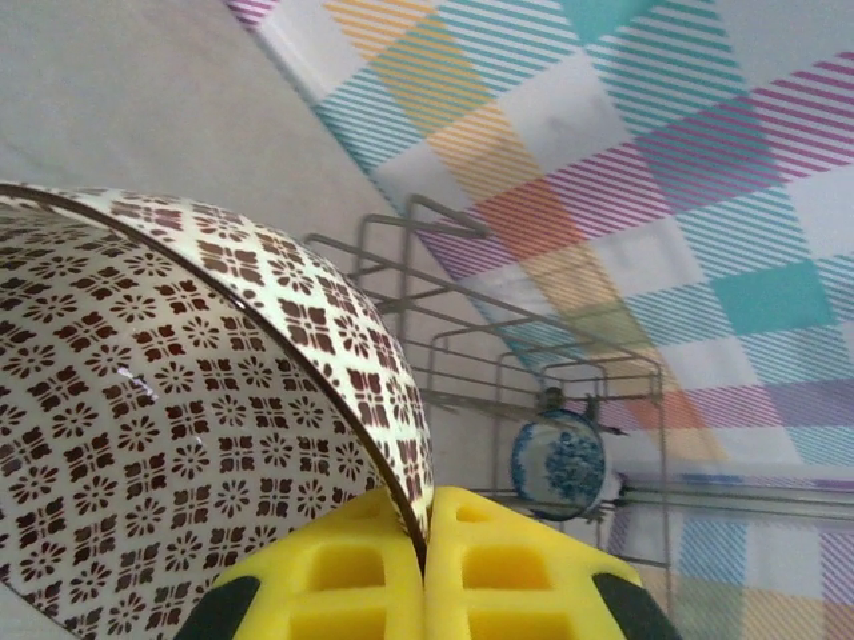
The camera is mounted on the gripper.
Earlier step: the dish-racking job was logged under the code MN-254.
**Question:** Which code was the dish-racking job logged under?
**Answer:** The job was logged under the code MN-254.

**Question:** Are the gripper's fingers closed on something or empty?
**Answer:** They are closed on the rim of a bowl.

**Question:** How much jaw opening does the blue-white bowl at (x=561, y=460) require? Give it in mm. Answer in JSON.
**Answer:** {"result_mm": 107}

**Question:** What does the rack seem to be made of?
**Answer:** It seems to be made of metal wire.

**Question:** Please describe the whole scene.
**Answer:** Yellow gripper fingers hold the rim of a large bowl with a dark brown and white floral pattern. Beyond it is a wire rack with a small blue and white dish in it. The rack sits by a colourful checked and striped cloth, with a plain pale surface on the other side.

